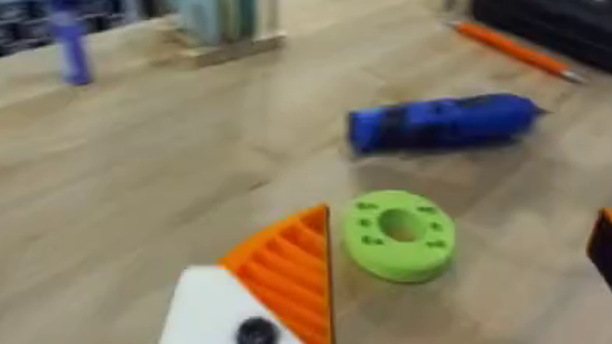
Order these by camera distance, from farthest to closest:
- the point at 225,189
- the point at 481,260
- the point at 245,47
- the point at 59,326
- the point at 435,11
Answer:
the point at 435,11, the point at 245,47, the point at 225,189, the point at 481,260, the point at 59,326

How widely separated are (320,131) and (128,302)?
258 mm

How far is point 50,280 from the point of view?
396 mm

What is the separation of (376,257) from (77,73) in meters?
0.361

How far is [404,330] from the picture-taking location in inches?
15.37

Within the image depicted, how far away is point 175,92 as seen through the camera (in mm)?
594

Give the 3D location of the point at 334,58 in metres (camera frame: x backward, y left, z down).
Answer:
(-0.690, -0.034, -0.137)

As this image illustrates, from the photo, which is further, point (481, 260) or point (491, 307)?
point (481, 260)

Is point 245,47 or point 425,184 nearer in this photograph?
point 425,184

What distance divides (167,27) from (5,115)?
0.219 metres

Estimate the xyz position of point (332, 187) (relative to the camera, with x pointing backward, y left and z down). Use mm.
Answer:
(-501, -24, 14)

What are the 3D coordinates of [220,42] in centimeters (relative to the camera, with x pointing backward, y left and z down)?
(-64.6, 9.5, -14.4)

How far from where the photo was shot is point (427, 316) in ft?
1.318

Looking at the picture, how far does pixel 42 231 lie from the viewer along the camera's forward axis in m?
0.430

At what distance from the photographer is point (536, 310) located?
416mm

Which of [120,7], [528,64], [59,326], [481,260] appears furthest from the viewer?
[120,7]

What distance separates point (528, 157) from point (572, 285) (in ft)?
0.550

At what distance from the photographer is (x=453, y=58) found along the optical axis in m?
0.725

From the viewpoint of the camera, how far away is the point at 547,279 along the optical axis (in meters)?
0.441

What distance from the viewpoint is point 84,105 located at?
1.841ft

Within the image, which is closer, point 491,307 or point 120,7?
point 491,307

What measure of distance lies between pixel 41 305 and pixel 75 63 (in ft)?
0.917

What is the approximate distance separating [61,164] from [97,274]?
0.430ft
